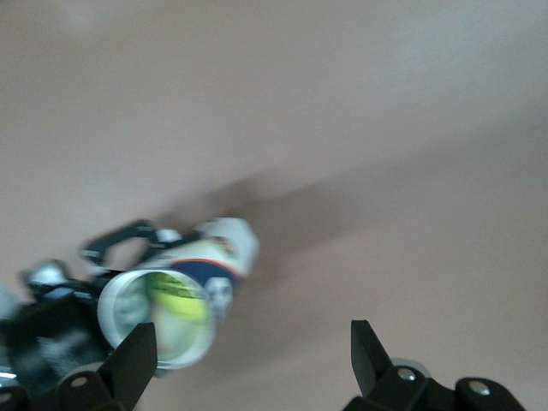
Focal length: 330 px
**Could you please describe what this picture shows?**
It is a blurry view of a tube-like container with a yellow-green ball inside, lying beside some dark objects on a plain pale surface, with black gripper fingers at the bottom edge.

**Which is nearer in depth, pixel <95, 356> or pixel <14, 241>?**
Pixel <95, 356>

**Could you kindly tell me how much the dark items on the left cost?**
Sorry, I can't tell from the photo.

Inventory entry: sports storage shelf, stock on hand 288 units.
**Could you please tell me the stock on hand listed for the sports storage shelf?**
The stock on hand is listed as 288 units.

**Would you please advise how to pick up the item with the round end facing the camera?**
Please grip it gently around its sides so that it isn't crushed.

